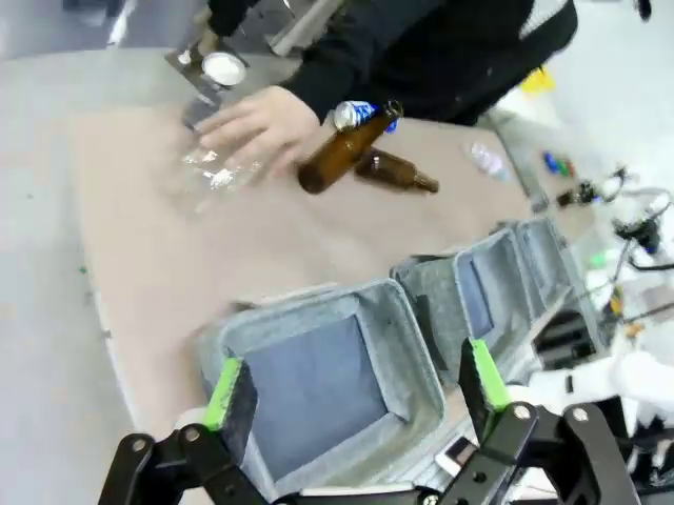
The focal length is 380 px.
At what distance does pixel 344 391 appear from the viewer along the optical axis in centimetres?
49.1

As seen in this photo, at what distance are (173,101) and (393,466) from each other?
1628mm

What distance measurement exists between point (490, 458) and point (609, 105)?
3.70 metres

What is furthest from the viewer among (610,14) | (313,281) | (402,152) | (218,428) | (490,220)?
(610,14)

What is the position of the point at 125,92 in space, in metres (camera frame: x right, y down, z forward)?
(-0.903, -0.707, 1.338)

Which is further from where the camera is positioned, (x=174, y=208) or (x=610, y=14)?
(x=610, y=14)

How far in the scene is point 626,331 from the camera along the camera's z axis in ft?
6.27

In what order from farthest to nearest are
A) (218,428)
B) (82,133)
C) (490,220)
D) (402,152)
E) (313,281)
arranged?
(490,220), (402,152), (313,281), (82,133), (218,428)

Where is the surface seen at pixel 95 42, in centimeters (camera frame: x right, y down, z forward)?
(-111.6, -99.1, 129.3)

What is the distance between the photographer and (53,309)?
92.7cm

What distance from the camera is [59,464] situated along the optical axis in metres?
0.77

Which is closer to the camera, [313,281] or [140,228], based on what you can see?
[140,228]

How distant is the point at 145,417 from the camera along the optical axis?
13.24 inches

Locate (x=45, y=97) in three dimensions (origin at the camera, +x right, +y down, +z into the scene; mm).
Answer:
(-1163, -641, 1095)

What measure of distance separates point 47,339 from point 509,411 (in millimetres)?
1225

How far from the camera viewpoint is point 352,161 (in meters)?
0.51

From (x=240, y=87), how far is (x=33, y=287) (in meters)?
1.33

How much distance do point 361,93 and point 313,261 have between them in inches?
20.64

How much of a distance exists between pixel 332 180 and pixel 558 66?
3.48 m

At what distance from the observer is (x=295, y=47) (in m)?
2.09

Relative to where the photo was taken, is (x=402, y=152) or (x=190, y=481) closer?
(x=190, y=481)

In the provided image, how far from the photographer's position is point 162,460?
0.289ft

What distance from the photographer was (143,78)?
4.617 feet
